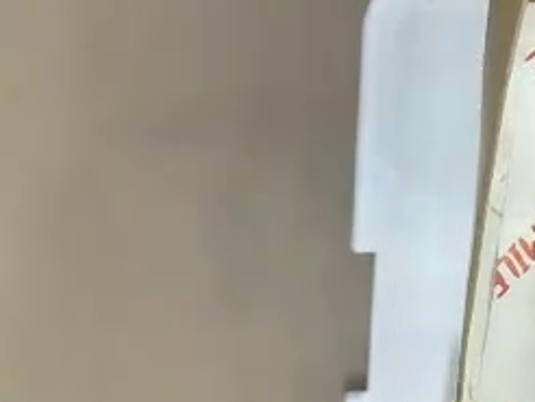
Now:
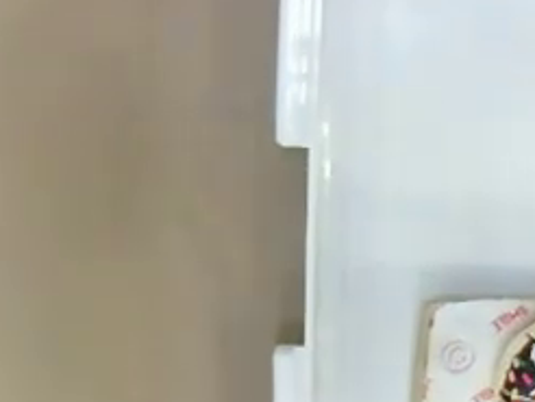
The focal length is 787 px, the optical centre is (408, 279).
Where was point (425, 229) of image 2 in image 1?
[456, 304]
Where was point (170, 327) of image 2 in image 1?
[263, 376]
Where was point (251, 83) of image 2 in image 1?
[329, 198]
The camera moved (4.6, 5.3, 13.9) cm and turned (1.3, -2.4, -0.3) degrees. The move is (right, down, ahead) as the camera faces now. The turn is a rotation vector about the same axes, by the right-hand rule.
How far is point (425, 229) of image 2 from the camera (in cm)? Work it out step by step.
Same point in image 1: (456, 304)
Lens distortion: small
Corrected for the turn = (456, 304) rotated by (-1.3, 2.4, 0.3) degrees = (489, 322)
Disparity in y = 322 - 229 = 93 px
Pixels from centre = 322 - 279 = 43 px
Depth = (focal length * move down - pixels from centre * move ahead) / disparity = (787 * 5.3 - 43 * 13.9) / 93 = (4171.1 - 597.7) / 93 = 3573.4 / 93 = 38.4 cm
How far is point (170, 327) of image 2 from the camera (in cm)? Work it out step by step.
Same point in image 1: (263, 376)
Lens distortion: too large to triangulate
Estimated depth ≈ 39.6 cm
